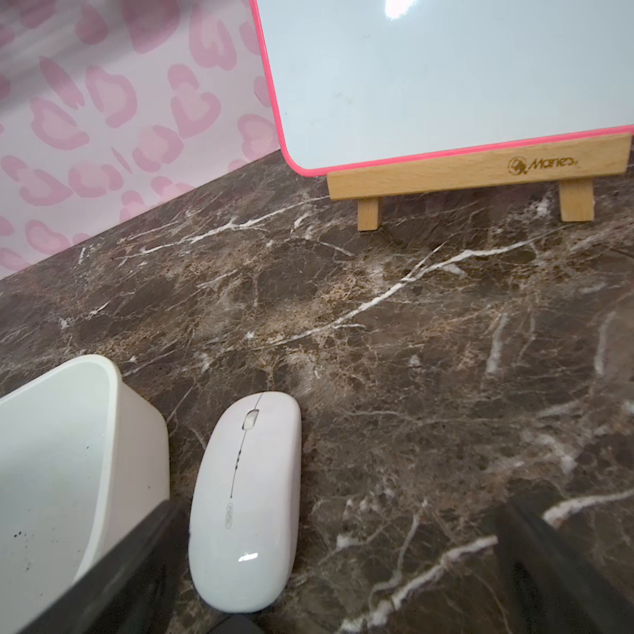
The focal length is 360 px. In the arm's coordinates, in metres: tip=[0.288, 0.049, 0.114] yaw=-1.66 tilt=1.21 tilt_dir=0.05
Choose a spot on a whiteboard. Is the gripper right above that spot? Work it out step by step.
Whiteboard: at (397, 80)
Going straight down, the gripper lands at: (412, 580)
Offset right in the picture ≈ 0.044 m, ignoring height (the point only appears left of the landing spot because of the viewpoint)
Offset up in the picture ≈ 0.255 m
Picture right, in the arm's axes = (cos(yaw), sin(yaw)) = (cos(-1.66), sin(-1.66)) = (-0.089, -0.996)
Picture up, in the arm's axes = (-sin(yaw), cos(yaw)) = (0.996, -0.089)
Move = offset right · picture right + offset up · picture up = 0.044 · (-0.089, -0.996) + 0.255 · (0.996, -0.089) = (0.250, -0.067) m
Goal = tip + move = (0.288, 0.049) + (0.250, -0.067) = (0.538, -0.018) m
Distance to move = √(0.250² + (-0.067)²) = 0.259 m
Lined up (within 0.02 m)? 0.259 ≥ 0.02, so no
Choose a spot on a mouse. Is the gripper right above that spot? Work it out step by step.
Mouse: at (242, 542)
Going straight down, the gripper lands at: (412, 580)
Offset right in the picture ≈ -0.076 m
Offset up in the picture ≈ 0.013 m
Picture right, in the arm's axes = (cos(yaw), sin(yaw)) = (cos(-1.66), sin(-1.66)) = (-0.089, -0.996)
Picture up, in the arm's axes = (-sin(yaw), cos(yaw)) = (0.996, -0.089)
Move = offset right · picture right + offset up · picture up = -0.076 · (-0.089, -0.996) + 0.013 · (0.996, -0.089) = (0.020, 0.075) m
Goal = tip + move = (0.288, 0.049) + (0.020, 0.075) = (0.308, 0.124) m
Distance to move = √(0.020² + 0.075²) = 0.078 m
Lined up (within 0.02 m)? 0.078 ≥ 0.02, so no
